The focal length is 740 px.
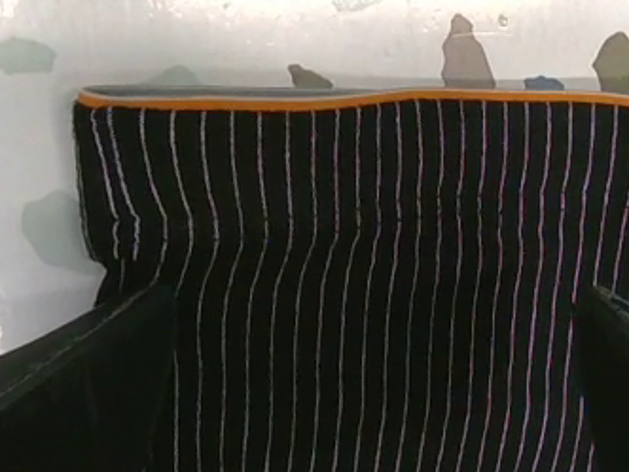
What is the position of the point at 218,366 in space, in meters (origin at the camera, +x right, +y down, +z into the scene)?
(-0.020, 0.027, 0.162)

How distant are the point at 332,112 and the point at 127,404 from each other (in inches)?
2.68

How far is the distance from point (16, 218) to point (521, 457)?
125 millimetres

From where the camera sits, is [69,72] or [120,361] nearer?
[120,361]

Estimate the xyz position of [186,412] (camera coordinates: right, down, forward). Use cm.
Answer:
(-2.6, 3.7, 16.3)

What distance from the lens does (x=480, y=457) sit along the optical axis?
0.177 m

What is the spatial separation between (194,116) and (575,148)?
8.6 centimetres

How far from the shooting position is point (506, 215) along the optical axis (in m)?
0.166

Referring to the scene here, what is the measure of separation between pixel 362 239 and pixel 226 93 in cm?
4.2

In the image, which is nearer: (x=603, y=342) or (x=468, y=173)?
(x=603, y=342)

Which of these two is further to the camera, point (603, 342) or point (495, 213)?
point (495, 213)

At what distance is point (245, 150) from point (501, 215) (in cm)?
6.0

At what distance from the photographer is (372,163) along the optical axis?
158 mm

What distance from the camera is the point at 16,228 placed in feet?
0.494

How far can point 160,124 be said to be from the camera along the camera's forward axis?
0.486 feet

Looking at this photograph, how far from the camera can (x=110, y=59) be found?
0.482ft

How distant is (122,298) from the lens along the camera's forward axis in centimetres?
14.2

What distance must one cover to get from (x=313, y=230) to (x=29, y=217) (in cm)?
5.5

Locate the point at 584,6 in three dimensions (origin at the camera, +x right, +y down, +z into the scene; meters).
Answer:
(0.063, -0.054, 0.163)

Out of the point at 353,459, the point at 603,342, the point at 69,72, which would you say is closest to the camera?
the point at 603,342

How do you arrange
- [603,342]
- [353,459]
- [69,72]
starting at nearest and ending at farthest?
[603,342]
[69,72]
[353,459]

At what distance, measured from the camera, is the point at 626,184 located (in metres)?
0.169

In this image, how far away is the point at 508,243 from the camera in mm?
168
